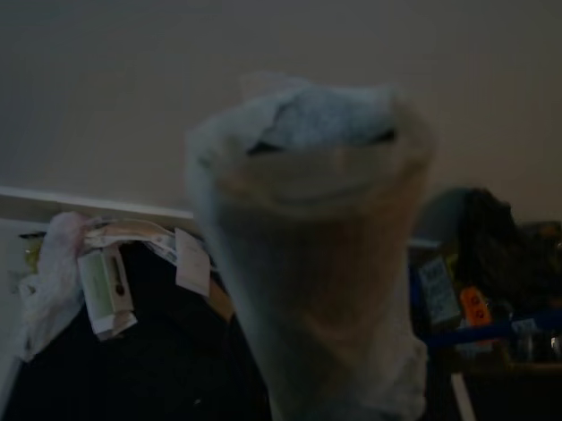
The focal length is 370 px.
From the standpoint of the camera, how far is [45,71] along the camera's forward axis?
12.25 inches

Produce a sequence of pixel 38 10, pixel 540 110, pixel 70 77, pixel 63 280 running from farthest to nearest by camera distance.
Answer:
pixel 63 280 → pixel 540 110 → pixel 70 77 → pixel 38 10

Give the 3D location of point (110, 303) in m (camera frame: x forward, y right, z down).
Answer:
(0.457, -0.215, 0.117)

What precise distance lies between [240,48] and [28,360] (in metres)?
0.421

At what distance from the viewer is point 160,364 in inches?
18.40

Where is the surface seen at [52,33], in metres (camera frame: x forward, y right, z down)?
(0.283, -0.179, -0.139)

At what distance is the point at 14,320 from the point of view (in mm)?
430

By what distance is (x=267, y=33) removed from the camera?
0.292 meters

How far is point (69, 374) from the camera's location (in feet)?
1.406

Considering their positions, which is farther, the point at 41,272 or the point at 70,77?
the point at 41,272

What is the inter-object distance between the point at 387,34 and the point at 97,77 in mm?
251

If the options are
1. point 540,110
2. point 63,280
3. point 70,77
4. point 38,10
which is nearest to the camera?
point 38,10

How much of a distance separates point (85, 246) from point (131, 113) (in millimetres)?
216

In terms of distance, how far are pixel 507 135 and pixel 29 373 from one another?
2.003ft

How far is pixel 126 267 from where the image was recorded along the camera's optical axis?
1.668 ft

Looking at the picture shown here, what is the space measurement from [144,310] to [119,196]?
158 mm

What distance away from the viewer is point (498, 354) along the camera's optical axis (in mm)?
506

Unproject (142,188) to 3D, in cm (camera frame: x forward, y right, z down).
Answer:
(47.1, -18.0, -2.9)

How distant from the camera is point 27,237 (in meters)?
0.481

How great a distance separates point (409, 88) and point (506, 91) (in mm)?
99

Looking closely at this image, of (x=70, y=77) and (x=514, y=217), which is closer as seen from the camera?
(x=70, y=77)

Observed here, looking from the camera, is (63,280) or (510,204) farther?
(510,204)

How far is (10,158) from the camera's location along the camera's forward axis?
1.336 feet
